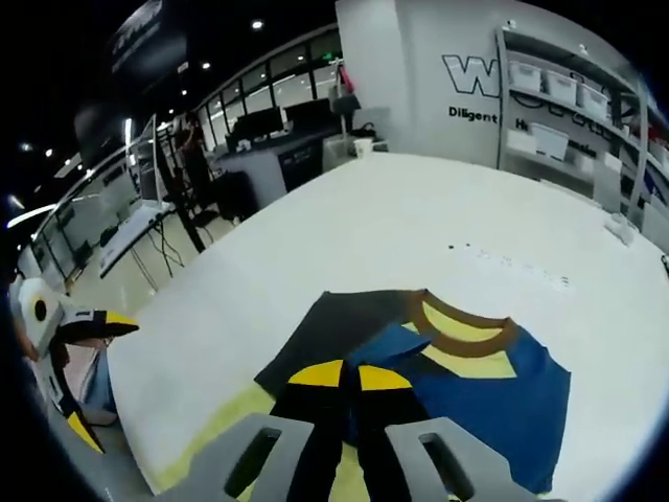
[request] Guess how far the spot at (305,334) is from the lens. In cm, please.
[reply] approximately 24.5 cm
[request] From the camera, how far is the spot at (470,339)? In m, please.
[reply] approximately 0.209 m
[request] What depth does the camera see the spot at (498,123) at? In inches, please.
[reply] approximately 59.7 in
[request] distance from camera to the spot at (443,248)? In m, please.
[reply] approximately 0.340 m
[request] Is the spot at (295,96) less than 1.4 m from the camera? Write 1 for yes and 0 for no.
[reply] 0
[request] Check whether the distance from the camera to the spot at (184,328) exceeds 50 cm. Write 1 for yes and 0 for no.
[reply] 0
